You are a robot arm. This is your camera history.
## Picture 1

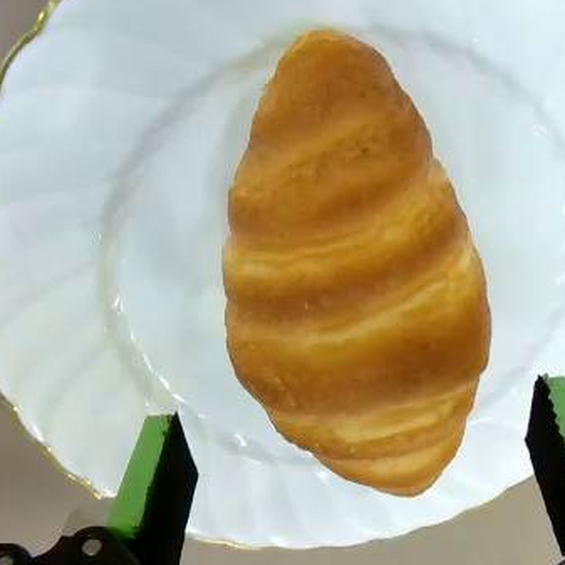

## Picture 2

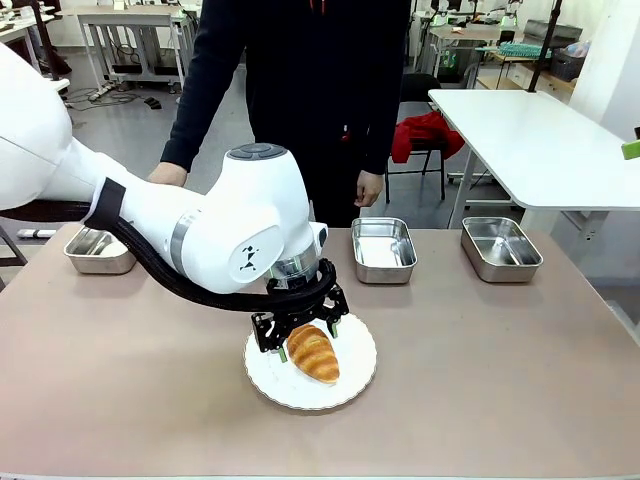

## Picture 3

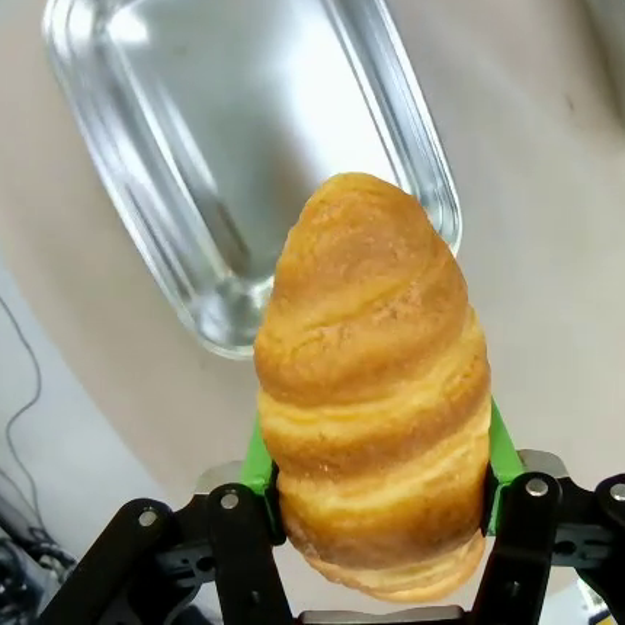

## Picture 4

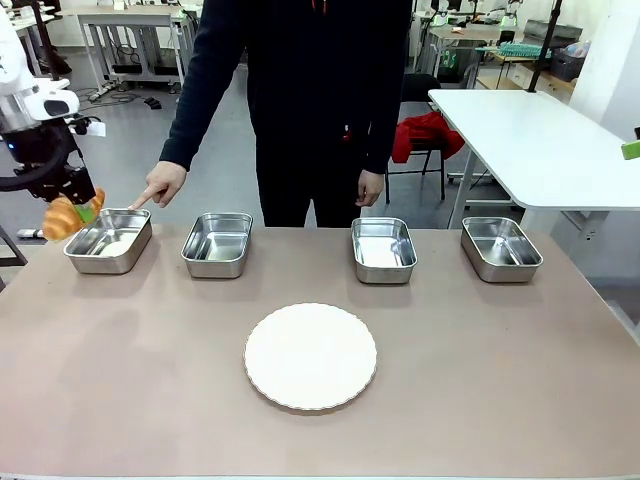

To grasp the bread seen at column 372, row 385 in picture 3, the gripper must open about 0.051m.
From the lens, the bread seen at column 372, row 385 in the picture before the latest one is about 0.101m away.
